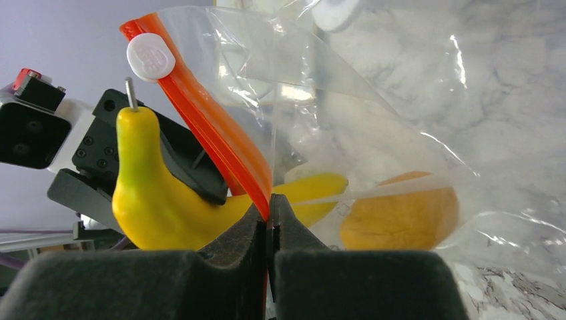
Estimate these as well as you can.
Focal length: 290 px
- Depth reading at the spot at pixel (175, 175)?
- 15.9 cm.
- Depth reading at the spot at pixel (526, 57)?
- 24.0 cm.
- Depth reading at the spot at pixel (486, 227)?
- 27.9 cm.
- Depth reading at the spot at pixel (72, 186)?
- 18.7 cm.
